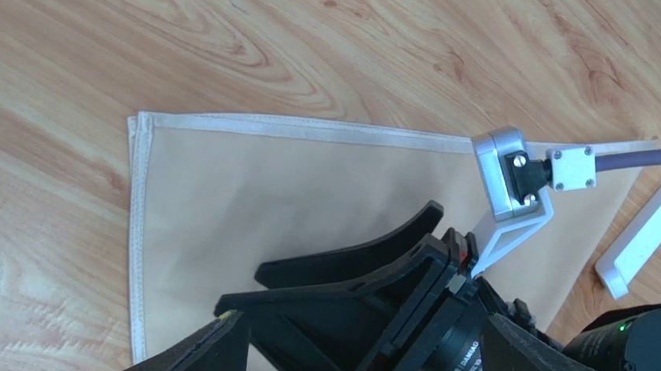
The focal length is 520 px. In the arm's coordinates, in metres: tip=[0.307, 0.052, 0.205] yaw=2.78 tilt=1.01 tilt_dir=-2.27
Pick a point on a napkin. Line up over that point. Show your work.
Napkin: at (246, 207)
Spot straight below the gripper: (222, 303)
Error right in the picture ≈ 0.014 m
Error up in the picture ≈ 0.061 m
Picture right, in the arm's axes = (cos(yaw), sin(yaw)) = (cos(2.78), sin(2.78)) = (-0.935, 0.354)
Picture up, in the arm's axes = (-sin(yaw), cos(yaw)) = (-0.354, -0.935)
Move = error right × picture right + error up × picture up = 0.014 × (-0.935, 0.354) + 0.061 × (-0.354, -0.935) = (-0.035, -0.052) m
Target = tip + move = (0.307, 0.052) + (-0.035, -0.052) = (0.272, 0.000) m
Distance to move = √((-0.035)² + (-0.052)²) = 0.063 m
Lined up to begin with (within 0.02 m)? 0.063 ≥ 0.02, so no
